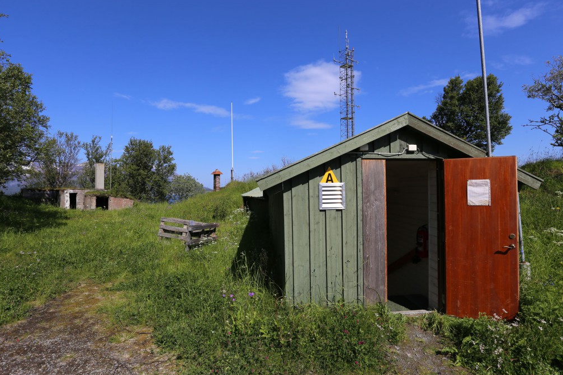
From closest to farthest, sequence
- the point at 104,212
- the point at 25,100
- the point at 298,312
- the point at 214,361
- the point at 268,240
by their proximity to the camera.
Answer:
the point at 214,361 → the point at 298,312 → the point at 268,240 → the point at 25,100 → the point at 104,212

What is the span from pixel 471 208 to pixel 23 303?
8380 millimetres

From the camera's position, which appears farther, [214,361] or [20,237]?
[20,237]

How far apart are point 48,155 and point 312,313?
38411mm

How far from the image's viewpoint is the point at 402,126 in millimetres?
4946

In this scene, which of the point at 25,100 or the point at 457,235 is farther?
the point at 25,100

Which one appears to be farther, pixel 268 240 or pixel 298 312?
pixel 268 240

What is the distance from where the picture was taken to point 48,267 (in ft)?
23.2

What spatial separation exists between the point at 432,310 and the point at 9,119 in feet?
54.0

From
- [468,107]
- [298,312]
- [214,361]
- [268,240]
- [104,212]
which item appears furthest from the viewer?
[468,107]

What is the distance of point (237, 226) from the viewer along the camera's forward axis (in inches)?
409

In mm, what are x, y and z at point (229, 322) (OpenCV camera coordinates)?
(-771, 2004, 4281)

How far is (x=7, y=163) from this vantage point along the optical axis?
41.8 ft

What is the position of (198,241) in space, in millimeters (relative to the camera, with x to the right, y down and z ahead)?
(-2433, 1584, 8495)

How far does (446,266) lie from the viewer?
4.90 metres

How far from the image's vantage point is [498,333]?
3.99 m

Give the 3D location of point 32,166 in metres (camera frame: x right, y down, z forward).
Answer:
(-15.86, -1.35, 18.45)

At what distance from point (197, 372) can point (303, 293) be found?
1.96m

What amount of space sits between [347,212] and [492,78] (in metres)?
29.3

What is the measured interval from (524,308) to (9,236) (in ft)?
43.5

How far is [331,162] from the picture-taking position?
4963mm

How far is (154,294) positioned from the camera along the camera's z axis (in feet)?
18.3

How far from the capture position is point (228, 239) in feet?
29.4
